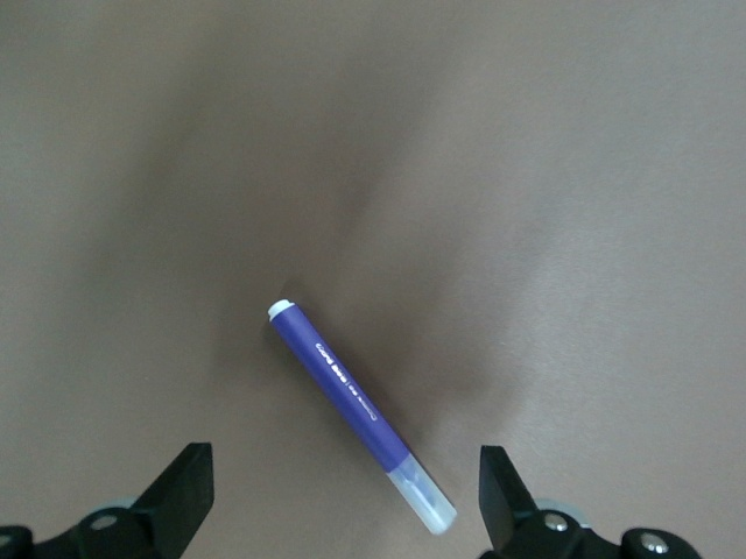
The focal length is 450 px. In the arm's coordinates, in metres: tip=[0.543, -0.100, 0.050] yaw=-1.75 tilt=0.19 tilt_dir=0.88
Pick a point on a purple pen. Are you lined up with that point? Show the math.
Purple pen: pixel (359, 412)
Going straight down, the gripper lands at: (372, 416)
Gap right in the image ~ -0.005 m
Gap up in the image ~ 0.002 m
Image right, in the arm's axes = (cos(yaw), sin(yaw)) = (cos(-1.75), sin(-1.75)) = (-0.178, -0.984)
Image up, in the arm's axes = (-sin(yaw), cos(yaw)) = (0.984, -0.178)
Move = gap right * image right + gap up * image up = -0.005 * (-0.178, -0.984) + 0.002 * (0.984, -0.178) = (0.003, 0.005) m
New position = tip + move = (0.543, -0.100) + (0.003, 0.005) = (0.546, -0.095) m
Distance to move = sqrt(0.003**2 + 0.005**2) = 0.006 m
Lined up (within 0.02 m)? 0.006 < 0.02, so yes
